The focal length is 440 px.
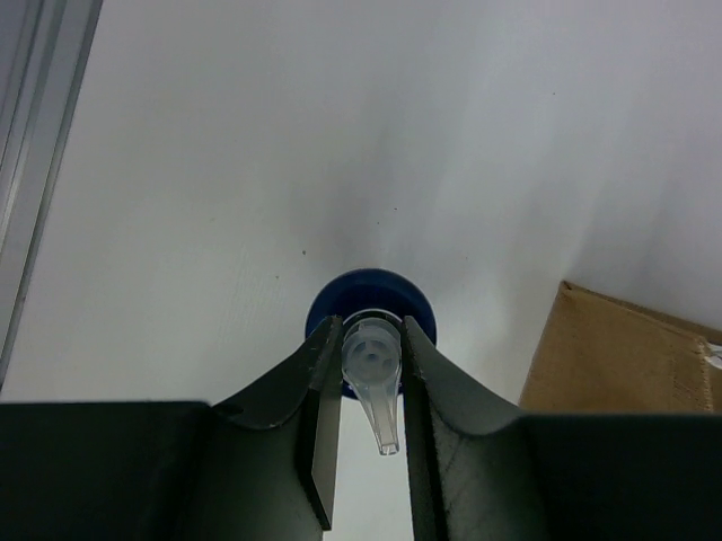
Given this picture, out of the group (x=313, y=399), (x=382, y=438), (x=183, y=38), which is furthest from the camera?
(x=183, y=38)

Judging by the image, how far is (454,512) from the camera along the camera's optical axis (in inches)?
2.47

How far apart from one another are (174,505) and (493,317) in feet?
1.139

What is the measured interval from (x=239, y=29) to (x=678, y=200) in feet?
1.244

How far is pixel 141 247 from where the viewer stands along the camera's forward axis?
367mm

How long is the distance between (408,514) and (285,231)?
0.262 metres

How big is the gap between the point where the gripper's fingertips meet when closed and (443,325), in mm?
224

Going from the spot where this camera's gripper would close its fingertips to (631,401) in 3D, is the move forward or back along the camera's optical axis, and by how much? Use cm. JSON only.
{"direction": "forward", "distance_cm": 9.2}

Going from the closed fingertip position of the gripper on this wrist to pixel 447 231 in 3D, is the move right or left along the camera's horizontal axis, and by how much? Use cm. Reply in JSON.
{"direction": "right", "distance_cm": 6.4}

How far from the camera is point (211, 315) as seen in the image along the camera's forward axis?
0.369 meters

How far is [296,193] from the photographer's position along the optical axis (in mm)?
359

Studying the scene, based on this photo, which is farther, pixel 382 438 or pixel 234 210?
pixel 234 210

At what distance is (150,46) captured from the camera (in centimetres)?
35.6

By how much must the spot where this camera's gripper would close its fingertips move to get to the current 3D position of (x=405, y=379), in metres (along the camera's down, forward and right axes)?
(0.012, -0.023, 0.010)

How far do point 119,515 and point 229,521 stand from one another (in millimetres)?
21

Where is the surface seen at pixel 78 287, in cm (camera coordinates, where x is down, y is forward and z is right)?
(1.4, 37.2, -24.6)

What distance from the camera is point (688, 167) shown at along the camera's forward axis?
13.72 inches

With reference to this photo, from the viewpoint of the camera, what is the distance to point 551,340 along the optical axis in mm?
349

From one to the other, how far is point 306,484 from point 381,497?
338 millimetres

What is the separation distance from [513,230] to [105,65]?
36.1cm

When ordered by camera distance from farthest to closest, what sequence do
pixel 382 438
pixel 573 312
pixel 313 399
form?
pixel 573 312 → pixel 382 438 → pixel 313 399

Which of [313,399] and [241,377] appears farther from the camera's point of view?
[241,377]

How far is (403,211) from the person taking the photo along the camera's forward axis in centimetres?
35.8

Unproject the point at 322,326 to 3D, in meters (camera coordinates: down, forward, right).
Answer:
(0.017, 0.134, -0.014)

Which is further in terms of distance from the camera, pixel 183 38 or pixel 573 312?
pixel 183 38

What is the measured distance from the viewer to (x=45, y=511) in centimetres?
3.0

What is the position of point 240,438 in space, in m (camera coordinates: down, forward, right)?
(0.017, 0.044, -0.013)
